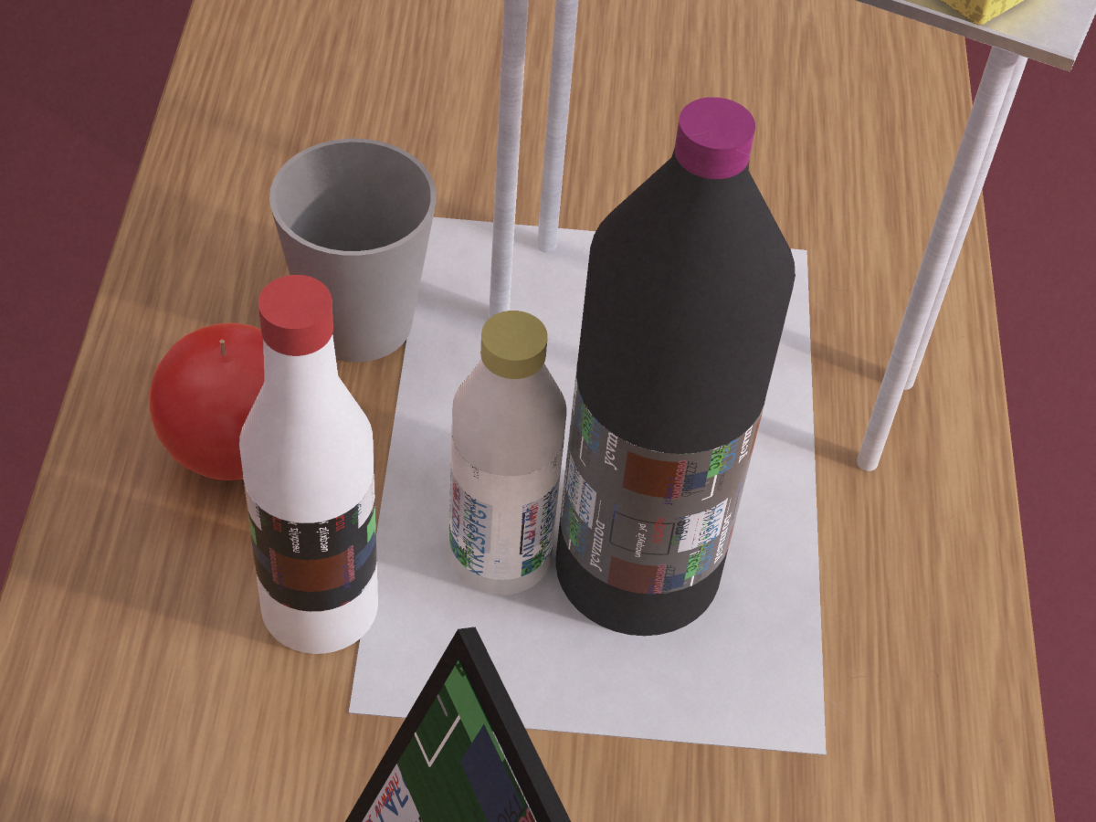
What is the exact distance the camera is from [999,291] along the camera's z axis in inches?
78.24

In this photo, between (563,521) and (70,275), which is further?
(70,275)

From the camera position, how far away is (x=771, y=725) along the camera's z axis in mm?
866

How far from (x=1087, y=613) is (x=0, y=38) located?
144.9 centimetres

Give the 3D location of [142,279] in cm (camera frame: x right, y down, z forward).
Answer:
(-24.0, -7.8, 102.9)

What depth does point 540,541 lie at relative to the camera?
34.61 inches

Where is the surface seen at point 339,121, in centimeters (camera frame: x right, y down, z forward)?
(-13.5, -18.7, 112.3)

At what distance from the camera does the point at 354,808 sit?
747 millimetres

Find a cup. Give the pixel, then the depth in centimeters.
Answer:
[358,216], 99.8 centimeters

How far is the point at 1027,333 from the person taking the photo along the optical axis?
76.74 inches

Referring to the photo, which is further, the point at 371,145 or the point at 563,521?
the point at 371,145

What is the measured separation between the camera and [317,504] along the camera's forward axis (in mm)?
777

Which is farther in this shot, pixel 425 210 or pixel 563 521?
pixel 425 210

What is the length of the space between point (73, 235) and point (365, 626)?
47.38 inches

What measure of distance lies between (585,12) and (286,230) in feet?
1.245

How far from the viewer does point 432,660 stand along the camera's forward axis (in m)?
0.878

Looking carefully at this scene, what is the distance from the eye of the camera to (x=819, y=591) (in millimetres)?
918

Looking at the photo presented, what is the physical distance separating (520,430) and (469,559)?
0.110 metres
